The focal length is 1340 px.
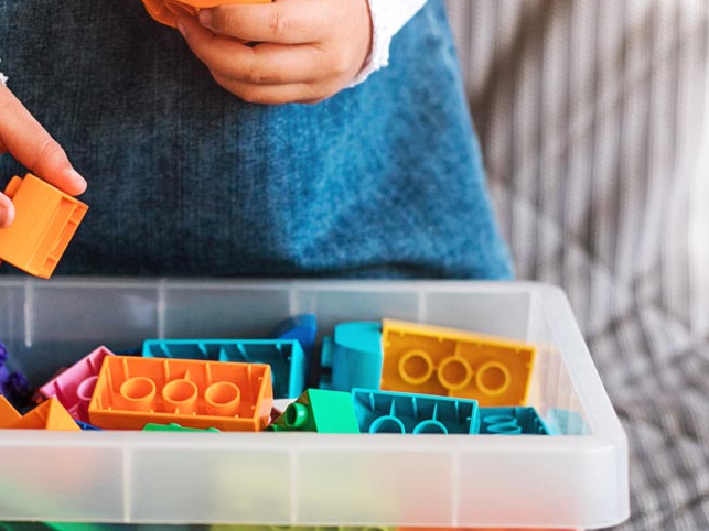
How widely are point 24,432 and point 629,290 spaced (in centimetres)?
57

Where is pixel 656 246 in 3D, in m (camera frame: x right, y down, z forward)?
(0.20, -0.01, 0.94)

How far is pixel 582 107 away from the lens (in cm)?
91

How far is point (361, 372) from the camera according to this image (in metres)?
0.59

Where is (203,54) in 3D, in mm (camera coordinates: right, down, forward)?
(-60, -85, 536)

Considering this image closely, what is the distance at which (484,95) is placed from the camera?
2.99 ft

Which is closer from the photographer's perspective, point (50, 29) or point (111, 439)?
point (111, 439)

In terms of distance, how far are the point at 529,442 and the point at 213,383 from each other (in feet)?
0.45

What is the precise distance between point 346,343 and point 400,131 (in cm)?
13

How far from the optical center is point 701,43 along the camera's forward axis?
0.90 m

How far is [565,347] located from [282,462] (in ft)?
0.56

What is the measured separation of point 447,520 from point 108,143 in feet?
0.78

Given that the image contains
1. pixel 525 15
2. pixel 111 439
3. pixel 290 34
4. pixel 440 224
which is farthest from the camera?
pixel 525 15

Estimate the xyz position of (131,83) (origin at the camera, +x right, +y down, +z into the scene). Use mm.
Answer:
(-99, -82, 592)

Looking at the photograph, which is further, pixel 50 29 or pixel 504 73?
pixel 504 73

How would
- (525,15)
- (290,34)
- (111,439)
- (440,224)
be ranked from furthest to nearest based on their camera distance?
(525,15)
(440,224)
(290,34)
(111,439)

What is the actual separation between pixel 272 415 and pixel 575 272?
427 mm

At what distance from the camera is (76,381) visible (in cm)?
56

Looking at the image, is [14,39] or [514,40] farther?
[514,40]

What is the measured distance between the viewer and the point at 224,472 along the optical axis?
0.45 metres

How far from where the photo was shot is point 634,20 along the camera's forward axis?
0.90m

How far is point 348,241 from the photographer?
650mm

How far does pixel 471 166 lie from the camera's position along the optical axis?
2.27ft
